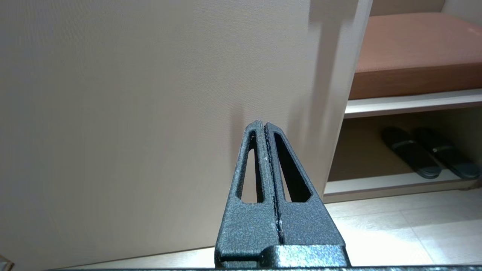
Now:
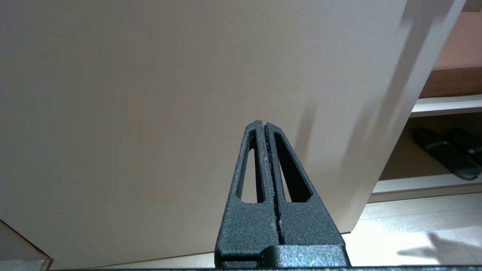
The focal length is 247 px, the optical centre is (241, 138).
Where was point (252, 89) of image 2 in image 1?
[174, 93]
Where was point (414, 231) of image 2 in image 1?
[374, 230]
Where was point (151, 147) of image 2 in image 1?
[88, 150]
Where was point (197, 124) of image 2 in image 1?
[128, 127]
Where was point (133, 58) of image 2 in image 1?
[50, 65]
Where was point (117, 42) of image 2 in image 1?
[31, 50]
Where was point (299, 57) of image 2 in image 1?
[215, 61]
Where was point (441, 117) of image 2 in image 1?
[410, 116]
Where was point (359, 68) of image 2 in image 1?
[278, 70]
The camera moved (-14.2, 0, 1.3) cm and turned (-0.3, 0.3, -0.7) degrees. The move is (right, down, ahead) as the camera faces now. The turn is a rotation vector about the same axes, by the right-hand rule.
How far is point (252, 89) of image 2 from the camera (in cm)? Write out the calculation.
In image 1: (174, 93)
Lens distortion: small
Without the rotation = (174, 93) rotated by (0.3, -0.3, 0.7) degrees = (173, 91)
Disparity in x = 173 - 252 = -79 px
Pixels from centre = 173 - 241 = -68 px
Depth = (focal length * move right - pixels from centre * move ahead) / disparity = (247 * (-14.2) - (-68) * 1.3) / (-79) = (-3507.4 - (-88.4)) / (-79) = -3419 / (-79) = 43.3 cm
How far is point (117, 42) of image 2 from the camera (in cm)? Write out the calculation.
In image 1: (31, 50)
Lens distortion: small
Without the rotation = (31, 50) rotated by (0.3, -0.3, 0.7) degrees = (29, 46)
Disparity in x = 29 - 117 = -88 px
Pixels from centre = 29 - 241 = -212 px
Depth = (focal length * move right - pixels from centre * move ahead) / disparity = (247 * (-14.2) - (-212) * 1.3) / (-88) = (-3507.4 - (-275.6)) / (-88) = -3231.8 / (-88) = 36.7 cm
